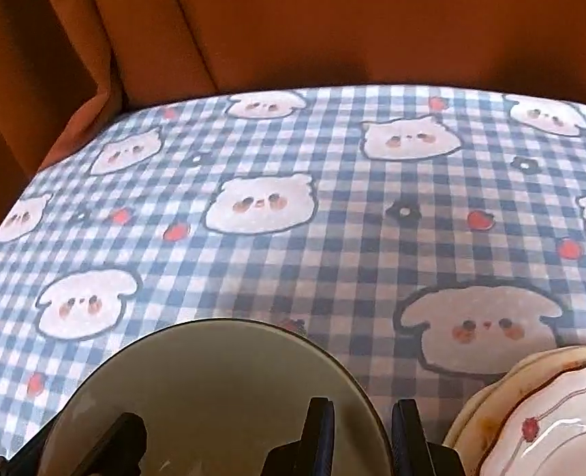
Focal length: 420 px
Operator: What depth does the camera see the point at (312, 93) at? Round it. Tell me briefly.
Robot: The point at (312, 93) lies at roughly 49 centimeters from the camera.
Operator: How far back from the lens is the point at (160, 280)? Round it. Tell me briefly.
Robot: In camera coordinates, the point at (160, 280) has a depth of 33 centimeters.
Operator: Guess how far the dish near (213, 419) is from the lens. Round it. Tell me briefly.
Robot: The dish near (213, 419) sits 13 centimeters from the camera.
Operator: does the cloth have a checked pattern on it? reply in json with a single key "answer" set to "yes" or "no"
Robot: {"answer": "yes"}
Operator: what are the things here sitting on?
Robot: a blue and white checked cloth
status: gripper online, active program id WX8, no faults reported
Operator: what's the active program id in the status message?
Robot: WX8
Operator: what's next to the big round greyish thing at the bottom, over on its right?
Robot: a stack of pale round dishes with a red pattern is to the right of it.
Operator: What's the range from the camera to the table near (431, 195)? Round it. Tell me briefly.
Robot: The camera sees the table near (431, 195) at a depth of 35 centimeters.
